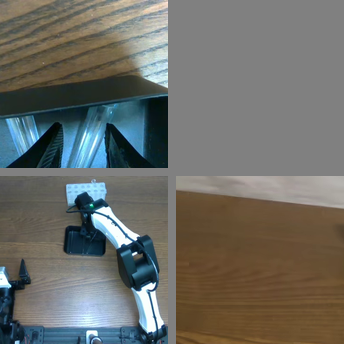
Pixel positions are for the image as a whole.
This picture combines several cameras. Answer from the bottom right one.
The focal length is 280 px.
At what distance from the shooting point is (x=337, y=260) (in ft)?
1.52

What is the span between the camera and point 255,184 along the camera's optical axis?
0.60 metres

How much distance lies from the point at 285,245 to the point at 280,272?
0.08 metres

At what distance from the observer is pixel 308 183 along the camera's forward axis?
0.60 meters

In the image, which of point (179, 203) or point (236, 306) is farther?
point (179, 203)

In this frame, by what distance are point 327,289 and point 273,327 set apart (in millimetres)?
108

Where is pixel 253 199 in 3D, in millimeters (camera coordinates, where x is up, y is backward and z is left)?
(136, -619, 16)

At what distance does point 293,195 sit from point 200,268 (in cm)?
31.2

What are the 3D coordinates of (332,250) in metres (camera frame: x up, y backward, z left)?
(0.017, -0.486, -0.121)

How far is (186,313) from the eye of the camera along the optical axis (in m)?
0.33

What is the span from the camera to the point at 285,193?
0.62 metres

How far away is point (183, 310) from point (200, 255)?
0.11m

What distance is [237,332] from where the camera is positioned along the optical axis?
318 millimetres

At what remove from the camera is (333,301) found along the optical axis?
0.38 m

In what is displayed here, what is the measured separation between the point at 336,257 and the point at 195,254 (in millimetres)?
227

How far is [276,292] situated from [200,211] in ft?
0.82

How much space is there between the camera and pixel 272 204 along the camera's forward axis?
60.9cm

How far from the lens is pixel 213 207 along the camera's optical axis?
22.11 inches

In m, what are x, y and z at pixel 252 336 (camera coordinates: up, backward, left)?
(-0.083, -0.317, 0.009)
